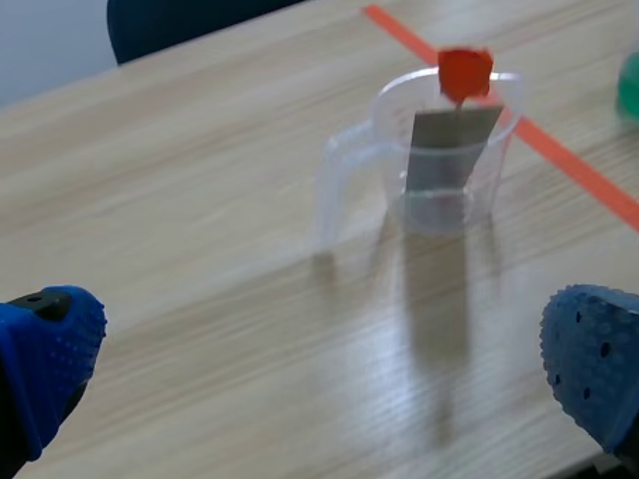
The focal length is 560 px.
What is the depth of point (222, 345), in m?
0.363
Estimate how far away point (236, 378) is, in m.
0.345
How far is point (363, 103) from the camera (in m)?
0.513
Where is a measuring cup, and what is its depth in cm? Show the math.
Position in the image: (452, 196)
Edges: (321, 166), (509, 141)
Size in the image = √((509 − 321)² + (166 − 141)²) = 190 px
True size ≈ 11.3 cm
Distance from the camera = focal length × true size ÷ size in the image = 560 × 11.3 ÷ 190 = 33.3 cm
